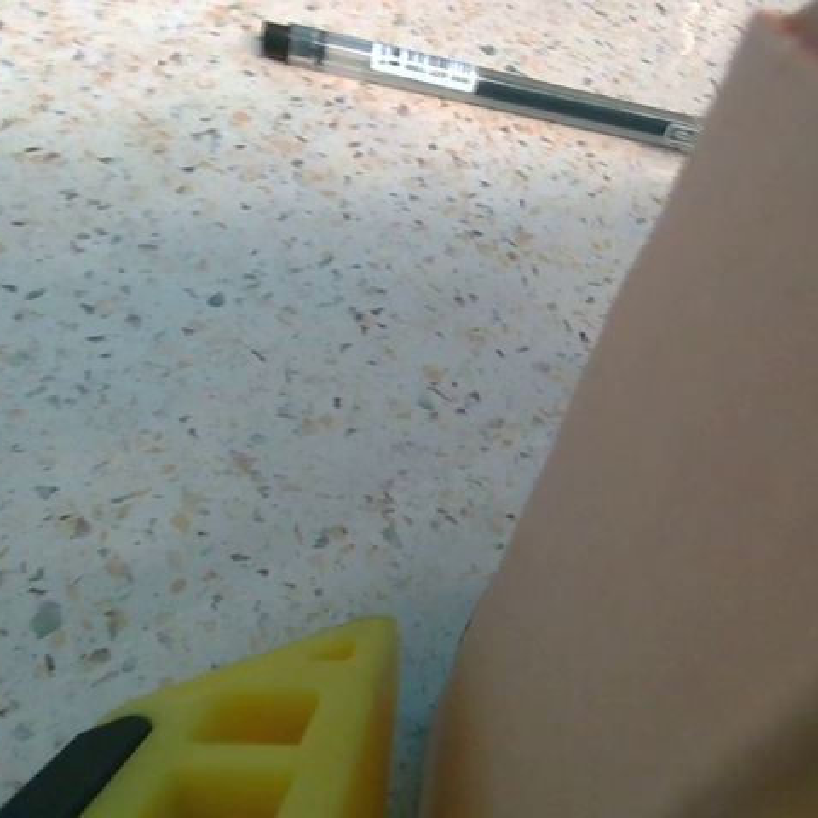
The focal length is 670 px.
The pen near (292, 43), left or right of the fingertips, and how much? 1.5 inches left.
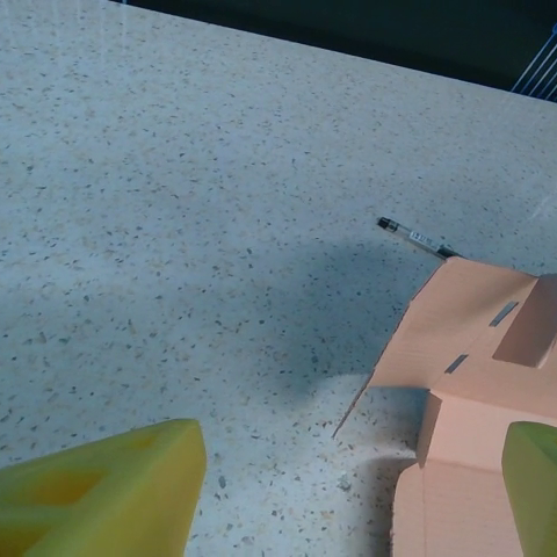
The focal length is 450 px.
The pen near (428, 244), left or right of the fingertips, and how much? 2.3 inches right.
